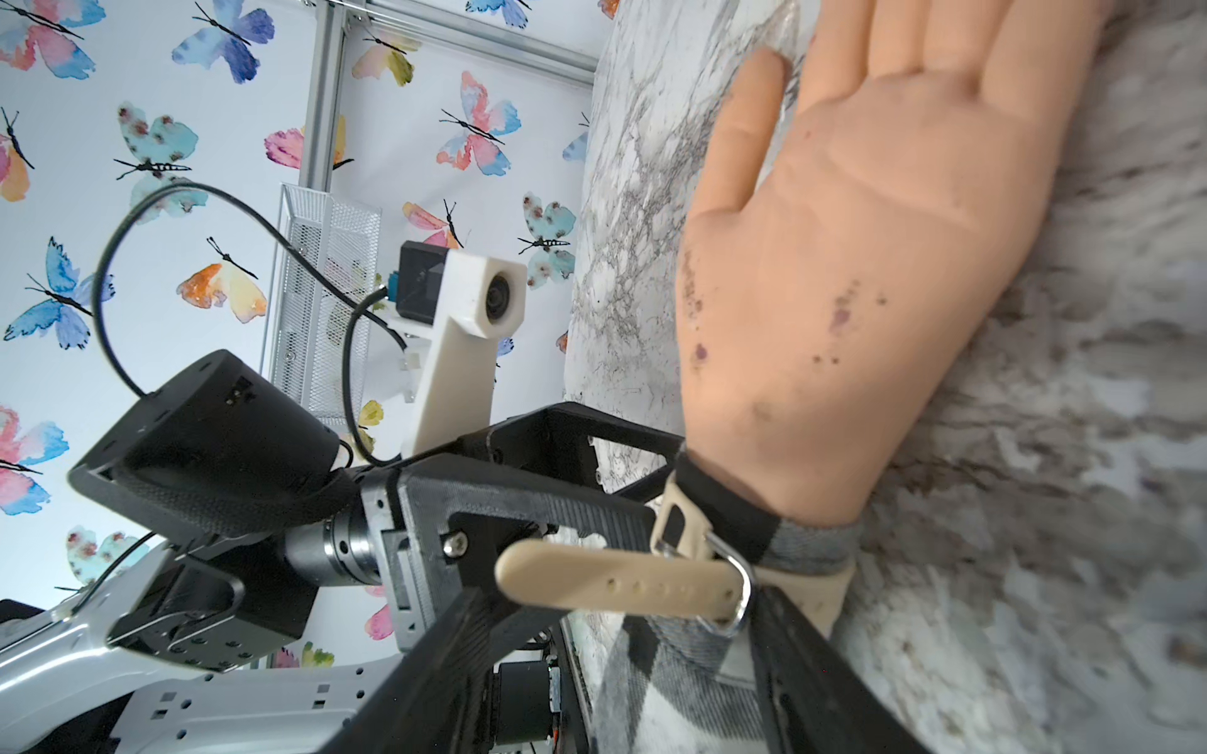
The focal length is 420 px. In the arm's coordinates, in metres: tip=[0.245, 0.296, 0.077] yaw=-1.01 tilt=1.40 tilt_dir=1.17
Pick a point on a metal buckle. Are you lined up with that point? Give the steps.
Metal buckle: pixel (748, 580)
Spot straight below the gripper: (867, 616)
Error right in the image ≈ 0.017 m (measured in the arm's xy plane; from this camera angle, the point appears left of the landing spot)
Error up in the image ≈ 0.006 m
Image right, in the arm's axes = (cos(yaw), sin(yaw)) = (cos(-1.01), sin(-1.01)) = (0.532, -0.847)
Image up, in the arm's axes = (-sin(yaw), cos(yaw)) = (0.847, 0.532)
Move = error right × image right + error up × image up = 0.017 × (0.532, -0.847) + 0.006 × (0.847, 0.532) = (0.014, -0.011) m
New position = tip + move = (0.245, 0.296) + (0.014, -0.011) = (0.259, 0.285) m
Distance to move = √(0.014² + (-0.011)²) = 0.018 m
Lined up (within 0.02 m)? 0.018 < 0.02, so yes
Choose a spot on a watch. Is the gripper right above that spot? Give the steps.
Watch: pixel (620, 580)
Spot straight below the gripper: (867, 616)
Error right in the image ≈ 0.018 m (measured in the arm's xy plane; from this camera angle, the point appears left of the landing spot)
Error up in the image ≈ 0.005 m
Image right, in the arm's axes = (cos(yaw), sin(yaw)) = (cos(-1.01), sin(-1.01)) = (0.532, -0.847)
Image up, in the arm's axes = (-sin(yaw), cos(yaw)) = (0.847, 0.532)
Move = error right × image right + error up × image up = 0.018 × (0.532, -0.847) + 0.005 × (0.847, 0.532) = (0.014, -0.013) m
New position = tip + move = (0.245, 0.296) + (0.014, -0.013) = (0.259, 0.283) m
Distance to move = √(0.014² + (-0.013)²) = 0.019 m
Lined up (within 0.02 m)? 0.019 < 0.02, so yes
